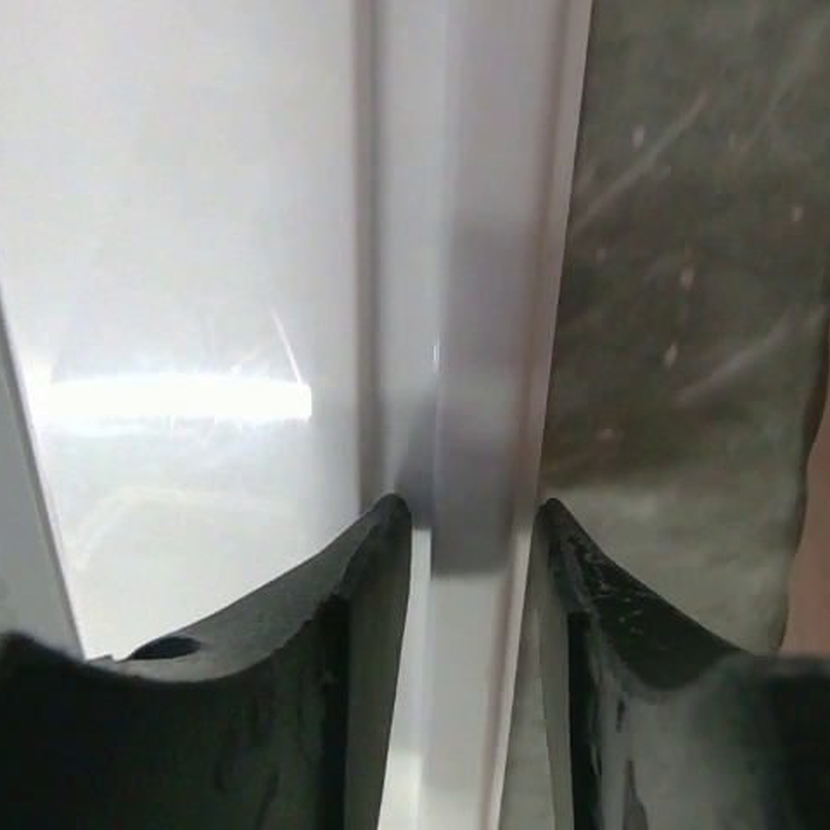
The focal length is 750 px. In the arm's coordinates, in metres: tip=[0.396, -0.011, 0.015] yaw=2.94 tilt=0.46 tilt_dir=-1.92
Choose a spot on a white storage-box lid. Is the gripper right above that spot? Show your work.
White storage-box lid: pixel (204, 260)
Going straight down, the gripper lands at: (471, 488)
Offset right in the image ≈ -0.047 m
Offset up in the image ≈ 0.049 m
Image right, in the arm's axes = (cos(yaw), sin(yaw)) = (cos(2.94), sin(2.94)) = (-0.980, 0.200)
Image up, in the arm's axes = (-sin(yaw), cos(yaw)) = (-0.200, -0.980)
Move = offset right × image right + offset up × image up = -0.047 × (-0.980, 0.200) + 0.049 × (-0.200, -0.980) = (0.036, -0.057) m
New position = tip + move = (0.396, -0.011) + (0.036, -0.057) = (0.432, -0.068) m
Distance to move = √(0.036² + (-0.057)²) = 0.067 m
Lined up (within 0.02 m)? 0.067 ≥ 0.02, so no
